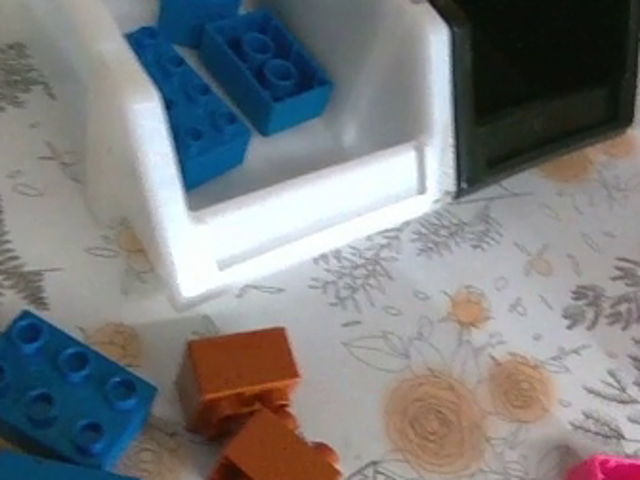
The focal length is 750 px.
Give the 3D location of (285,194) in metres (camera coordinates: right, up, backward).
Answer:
(-0.011, 0.015, -0.250)

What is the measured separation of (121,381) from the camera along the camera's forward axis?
224mm

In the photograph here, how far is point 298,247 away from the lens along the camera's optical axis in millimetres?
255

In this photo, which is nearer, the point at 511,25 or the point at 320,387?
the point at 320,387

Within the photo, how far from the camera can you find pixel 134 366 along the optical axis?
0.249 m

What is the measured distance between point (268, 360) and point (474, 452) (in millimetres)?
91

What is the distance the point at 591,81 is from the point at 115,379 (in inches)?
10.17

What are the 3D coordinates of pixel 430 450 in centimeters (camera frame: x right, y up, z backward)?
(4.0, -7.6, -26.1)

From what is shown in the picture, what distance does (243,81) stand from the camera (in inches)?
12.13

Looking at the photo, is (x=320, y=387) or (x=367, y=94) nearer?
(x=320, y=387)

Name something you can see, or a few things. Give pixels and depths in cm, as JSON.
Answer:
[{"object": "white bin", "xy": [329, 196], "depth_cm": 26.0}]

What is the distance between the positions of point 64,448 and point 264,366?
6.1 cm

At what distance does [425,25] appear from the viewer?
0.268 meters

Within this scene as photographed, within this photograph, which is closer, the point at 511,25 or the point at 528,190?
the point at 528,190

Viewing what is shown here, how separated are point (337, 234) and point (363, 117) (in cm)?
6.7

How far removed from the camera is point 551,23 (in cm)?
36.5

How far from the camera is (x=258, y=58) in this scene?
0.313m

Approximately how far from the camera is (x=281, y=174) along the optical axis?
12.20 inches
